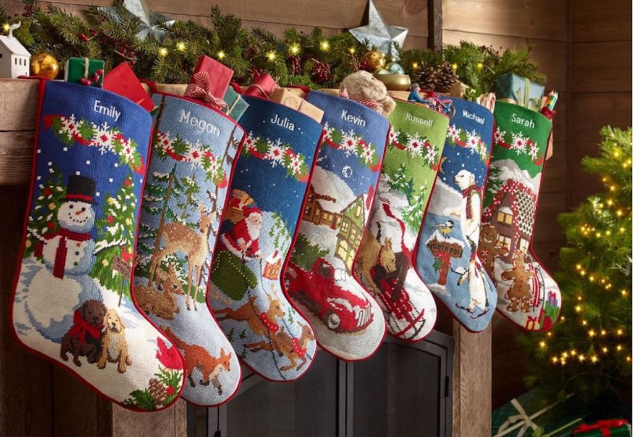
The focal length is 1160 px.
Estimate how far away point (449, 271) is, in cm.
228.1
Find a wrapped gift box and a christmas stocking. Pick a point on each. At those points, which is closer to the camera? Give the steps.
Wrapped gift box: pixel (297, 104), depth ≈ 195.3 cm
Christmas stocking: pixel (89, 250), depth ≈ 170.5 cm
Compare the depths: 170.5 < 195.3
Closer: christmas stocking
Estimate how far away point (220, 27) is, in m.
2.170
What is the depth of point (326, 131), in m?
2.026
